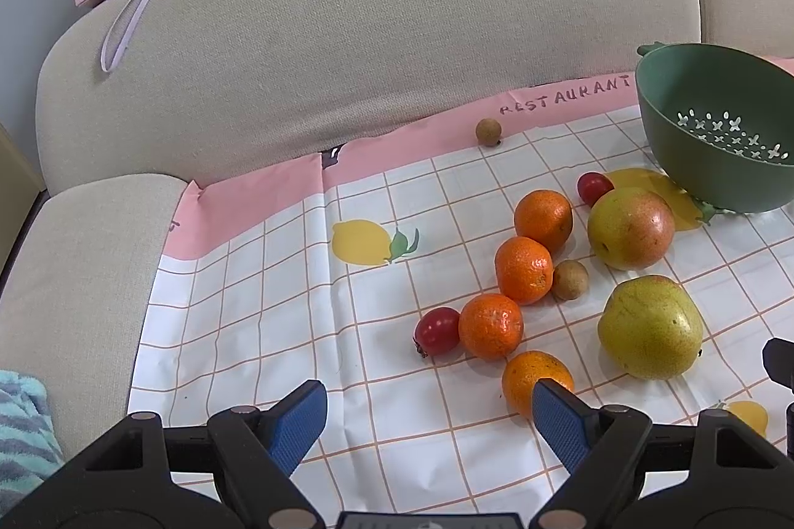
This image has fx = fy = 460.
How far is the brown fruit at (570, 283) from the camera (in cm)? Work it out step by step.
Physical size ≈ 2.8 cm
Edge pixels: (570, 259), (570, 299)
Size in the image = 299 − 259 = 40 px
Distance = focal length × physical size / size in the image = 460 × 2.8 / 40 = 32.2 cm
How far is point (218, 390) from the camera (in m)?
0.334
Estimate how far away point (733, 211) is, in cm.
31.9
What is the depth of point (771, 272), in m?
0.295
